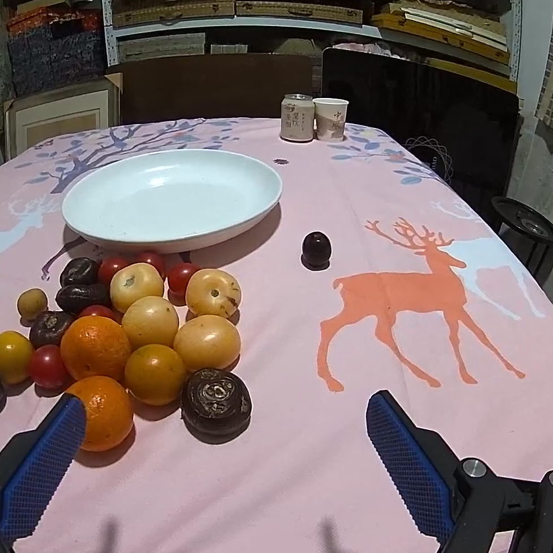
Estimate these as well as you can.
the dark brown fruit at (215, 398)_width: 4.1cm.
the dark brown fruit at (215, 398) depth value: 19.3cm.
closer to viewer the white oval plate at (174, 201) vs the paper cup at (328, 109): The white oval plate.
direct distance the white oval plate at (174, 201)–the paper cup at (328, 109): 38.9cm.
